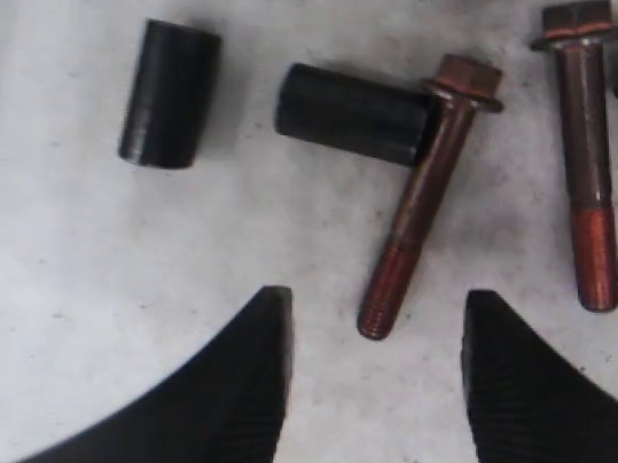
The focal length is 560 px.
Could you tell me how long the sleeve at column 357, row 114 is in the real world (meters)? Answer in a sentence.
Based on the photo, the length of the sleeve at column 357, row 114 is estimated at 0.036 m.

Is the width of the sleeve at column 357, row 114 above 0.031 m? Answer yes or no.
no

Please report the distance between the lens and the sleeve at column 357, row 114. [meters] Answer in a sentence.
The sleeve at column 357, row 114 lies at roughly 0.127 m from the camera.

